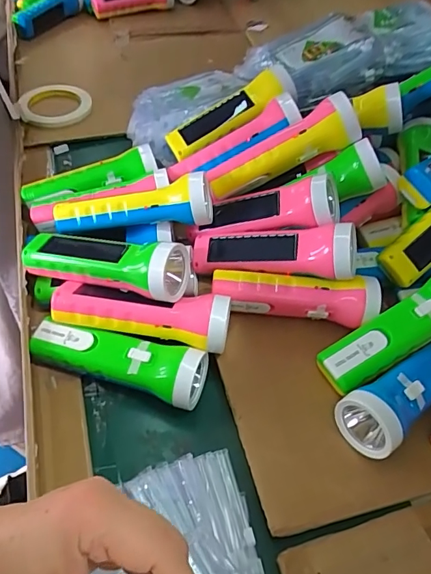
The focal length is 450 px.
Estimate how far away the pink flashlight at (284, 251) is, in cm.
44.8
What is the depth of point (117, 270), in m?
0.401
